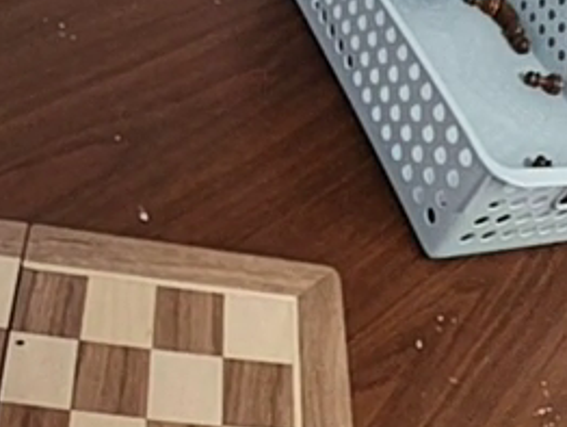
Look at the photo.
Question: Estimate the camera's range to the spot at pixel (x=321, y=313). Answer in a sentence.
Answer: It's 32 centimeters away.

Question: Estimate how far from the lens the spot at pixel (x=198, y=102) is. Answer in a sentence.
Answer: Its depth is about 42 centimeters.

Question: Quick one: depth of the spot at pixel (x=29, y=272)? Tell me briefly.
Answer: Roughly 29 centimeters from the viewpoint.

Question: Depth estimate for the spot at pixel (x=262, y=360), please. Answer in a sentence.
Answer: It's 30 centimeters away.

Question: Can you tell how far the spot at pixel (x=513, y=399) is from the camera? Answer in a sentence.
Answer: Its depth is about 35 centimeters.

Question: how far away is the spot at pixel (x=262, y=360) from the spot at pixel (x=321, y=313)
Tell me briefly.
Answer: About 4 centimeters, straight-line.

